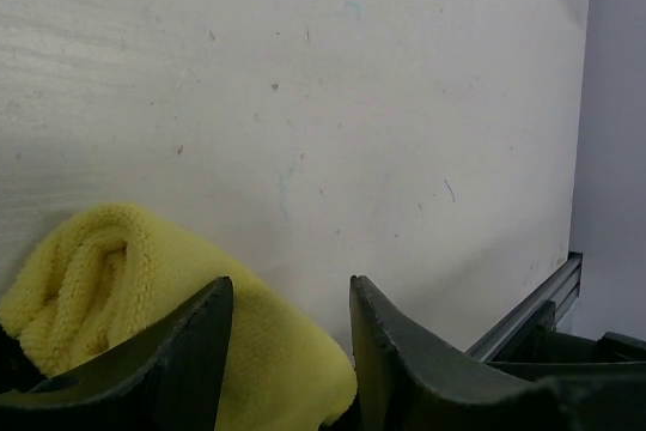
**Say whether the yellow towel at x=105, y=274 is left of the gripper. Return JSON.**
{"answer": true}

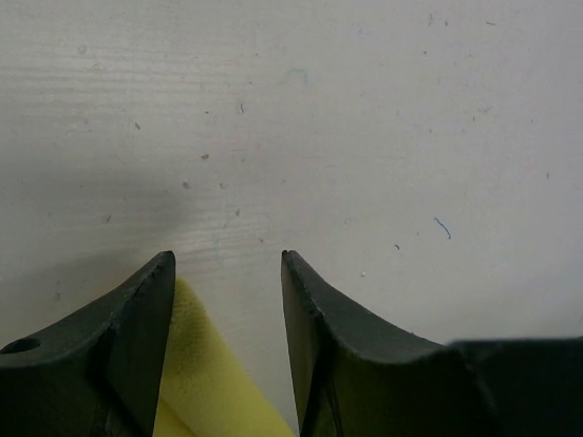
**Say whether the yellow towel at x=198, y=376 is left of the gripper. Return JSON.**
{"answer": true}

